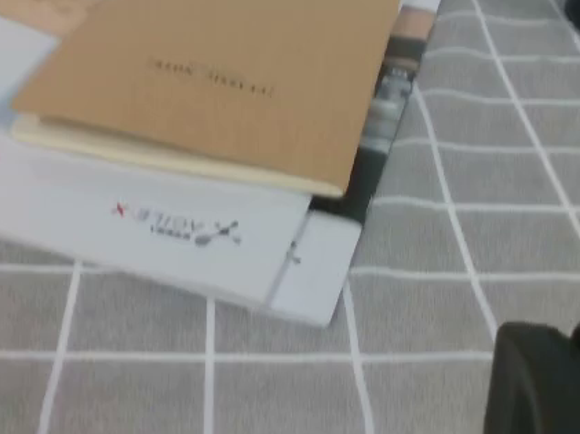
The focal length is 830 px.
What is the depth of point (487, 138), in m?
0.368
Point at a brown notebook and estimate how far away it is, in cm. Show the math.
Pixel: (236, 51)
Opposite edges: (95, 6), (374, 82)
Apparent size = √((374 − 95)² + (82 − 6)²) = 289 px
Actual size ≈ 14.3 cm
Distance = focal length × actual size / apparent size = 830 × 14.3 / 289 = 41.1 cm
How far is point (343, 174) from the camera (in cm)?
32.5
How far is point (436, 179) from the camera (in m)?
0.344
